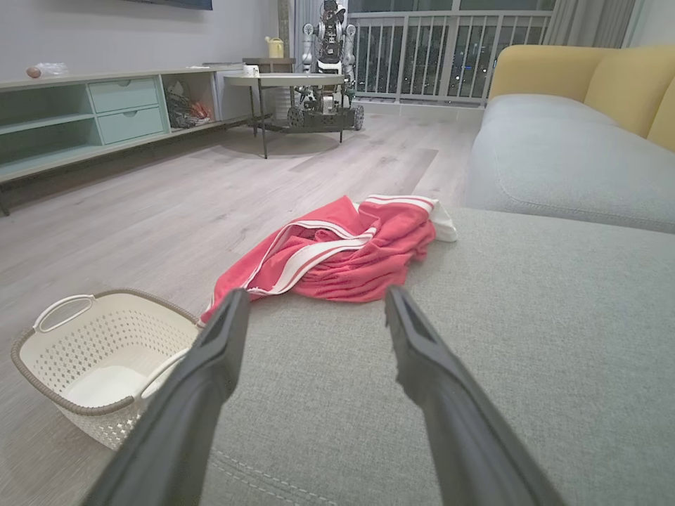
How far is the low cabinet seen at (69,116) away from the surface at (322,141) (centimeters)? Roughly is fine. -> 162
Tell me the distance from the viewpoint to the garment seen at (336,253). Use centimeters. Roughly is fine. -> 33
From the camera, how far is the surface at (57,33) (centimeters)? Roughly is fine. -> 166
